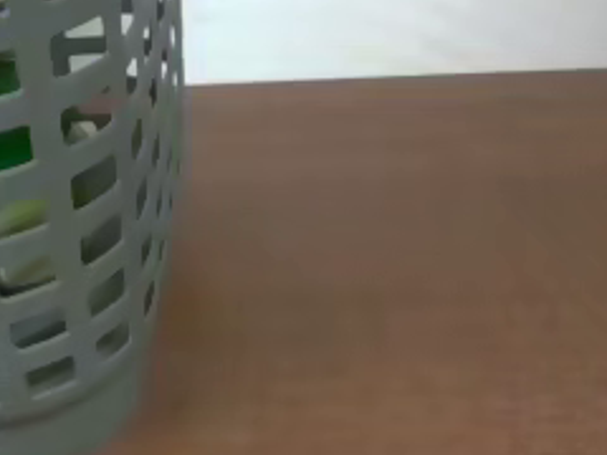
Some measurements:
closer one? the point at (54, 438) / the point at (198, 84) The point at (54, 438)
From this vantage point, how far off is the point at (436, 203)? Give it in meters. Roughly 0.456 m
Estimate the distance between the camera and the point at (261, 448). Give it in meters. Roughly 0.317 m
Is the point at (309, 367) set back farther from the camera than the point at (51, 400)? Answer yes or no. Yes
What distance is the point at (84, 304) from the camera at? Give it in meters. Roughly 0.279 m
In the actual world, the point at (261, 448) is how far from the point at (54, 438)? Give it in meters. Roughly 0.076 m
